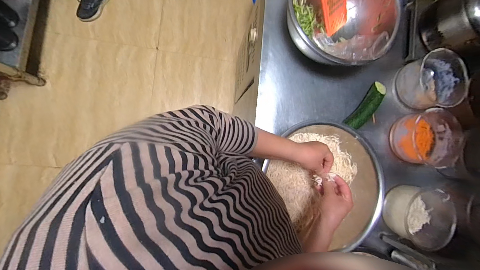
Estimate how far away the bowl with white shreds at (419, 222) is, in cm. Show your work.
Edge pixels: (382, 217), (457, 217)
Actual size ≈ 22.8 cm
Size in pixels = 457 − 382 = 75 px
Focal length ≈ 200 px
Distance = focal length × actual size ÷ size in pixels = 200 × 22.8 ÷ 75 = 60.8 cm
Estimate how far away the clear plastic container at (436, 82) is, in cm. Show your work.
Edge pixels: (394, 81), (469, 81)
Actual size ≈ 24.1 cm
Size in pixels = 469 − 394 = 75 px
Distance = focal length × actual size ÷ size in pixels = 200 × 24.1 ÷ 75 = 64.3 cm
